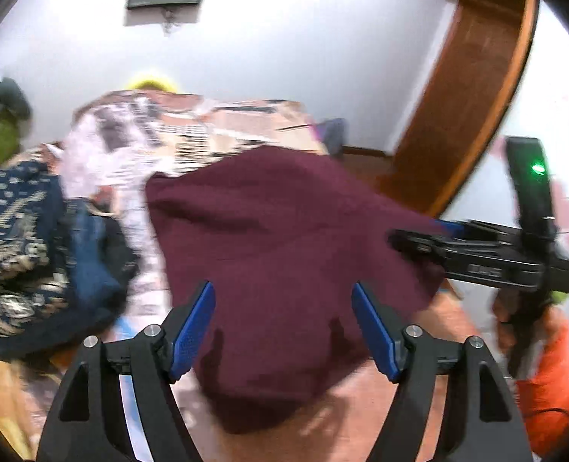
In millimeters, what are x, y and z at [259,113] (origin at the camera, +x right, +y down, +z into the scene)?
(-74, -345, 622)

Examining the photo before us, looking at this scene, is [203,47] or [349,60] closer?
[203,47]

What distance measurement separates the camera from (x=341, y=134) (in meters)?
1.36

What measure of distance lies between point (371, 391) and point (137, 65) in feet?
4.93

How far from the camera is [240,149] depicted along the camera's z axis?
1.760ft

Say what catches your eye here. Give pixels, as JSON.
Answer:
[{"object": "brown wooden door", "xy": [469, 105]}]

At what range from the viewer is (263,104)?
660 mm

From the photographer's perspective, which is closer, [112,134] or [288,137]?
[112,134]

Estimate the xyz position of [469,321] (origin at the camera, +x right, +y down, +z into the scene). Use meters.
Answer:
(0.302, 0.151, 0.269)

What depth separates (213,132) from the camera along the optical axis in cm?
54.0

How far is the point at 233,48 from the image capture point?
3.203ft

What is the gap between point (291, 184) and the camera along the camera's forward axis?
0.744 ft

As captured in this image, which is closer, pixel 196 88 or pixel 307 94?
pixel 196 88

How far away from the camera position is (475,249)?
0.11m

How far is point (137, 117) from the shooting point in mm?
446

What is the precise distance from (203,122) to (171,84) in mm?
809

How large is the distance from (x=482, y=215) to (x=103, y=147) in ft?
4.73

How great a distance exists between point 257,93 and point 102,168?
1176 millimetres
